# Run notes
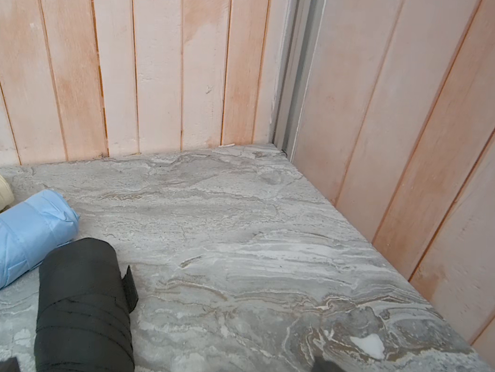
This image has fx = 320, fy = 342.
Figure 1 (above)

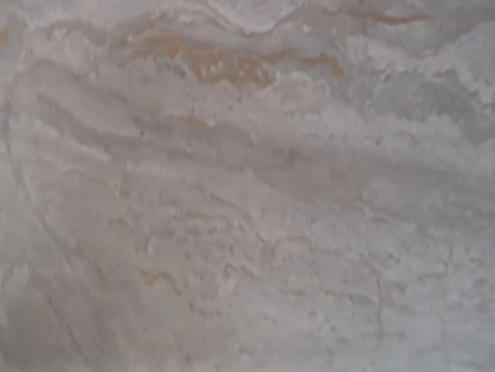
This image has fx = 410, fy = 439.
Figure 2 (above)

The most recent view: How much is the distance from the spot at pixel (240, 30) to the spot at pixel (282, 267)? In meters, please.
0.074 m

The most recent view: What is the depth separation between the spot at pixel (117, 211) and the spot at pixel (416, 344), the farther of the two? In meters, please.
Approximately 0.044 m.

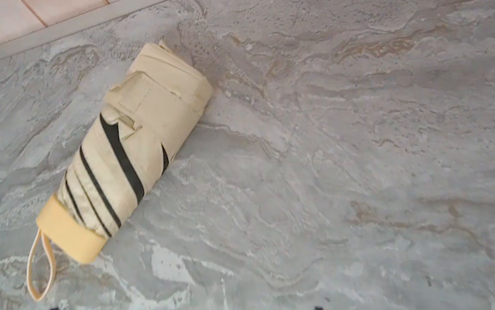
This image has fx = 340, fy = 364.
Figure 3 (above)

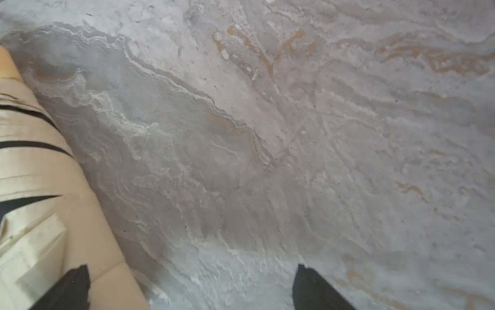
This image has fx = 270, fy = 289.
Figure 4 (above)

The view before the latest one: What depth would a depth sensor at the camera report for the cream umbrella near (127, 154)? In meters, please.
0.225 m, roughly.

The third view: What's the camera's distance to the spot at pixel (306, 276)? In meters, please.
Roughly 0.233 m.

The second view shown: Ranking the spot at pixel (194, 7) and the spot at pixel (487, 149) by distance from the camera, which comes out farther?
The spot at pixel (487, 149), I'd say.

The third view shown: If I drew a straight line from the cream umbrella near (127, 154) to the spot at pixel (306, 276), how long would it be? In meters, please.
~0.141 m

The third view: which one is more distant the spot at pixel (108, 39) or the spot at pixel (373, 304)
It's the spot at pixel (108, 39).

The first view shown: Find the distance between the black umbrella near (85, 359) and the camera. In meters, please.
I'd say 0.169 m.

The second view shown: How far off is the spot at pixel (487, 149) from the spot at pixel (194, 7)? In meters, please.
It comes to 0.117 m.

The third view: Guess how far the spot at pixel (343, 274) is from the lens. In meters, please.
Depth: 0.232 m.

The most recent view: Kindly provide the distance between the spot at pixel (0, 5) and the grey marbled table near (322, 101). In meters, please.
It comes to 0.209 m.

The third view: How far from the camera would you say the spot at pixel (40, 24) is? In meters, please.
I'd say 0.330 m.

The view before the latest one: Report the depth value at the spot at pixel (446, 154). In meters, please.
It's roughly 0.245 m from the lens.

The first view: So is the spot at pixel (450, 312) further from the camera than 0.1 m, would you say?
Yep.

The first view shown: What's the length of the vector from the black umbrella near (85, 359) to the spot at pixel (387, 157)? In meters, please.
I get 0.339 m.

